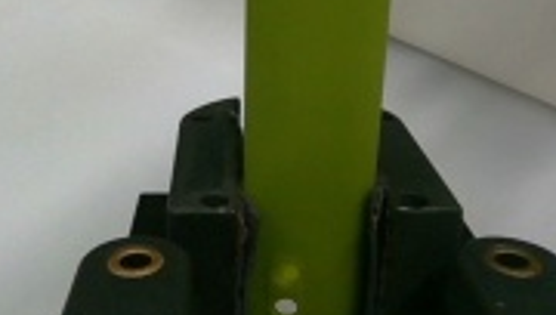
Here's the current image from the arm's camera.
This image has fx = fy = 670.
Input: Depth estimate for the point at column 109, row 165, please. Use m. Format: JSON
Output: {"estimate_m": 0.278}
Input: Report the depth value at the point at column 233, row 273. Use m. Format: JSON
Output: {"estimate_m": 0.082}
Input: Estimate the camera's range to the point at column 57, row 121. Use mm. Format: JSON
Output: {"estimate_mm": 297}
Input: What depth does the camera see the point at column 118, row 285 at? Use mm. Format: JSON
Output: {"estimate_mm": 70}
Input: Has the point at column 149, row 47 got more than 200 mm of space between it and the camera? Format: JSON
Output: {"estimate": true}
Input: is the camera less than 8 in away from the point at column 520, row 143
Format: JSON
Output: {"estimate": false}
